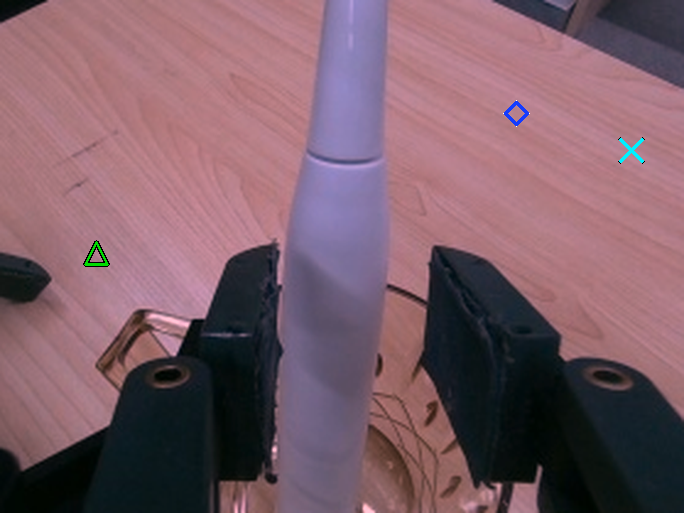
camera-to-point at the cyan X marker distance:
30.8 centimeters.
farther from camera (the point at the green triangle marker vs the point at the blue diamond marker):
The point at the blue diamond marker.
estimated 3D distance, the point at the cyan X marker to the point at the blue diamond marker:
6.6 centimeters.
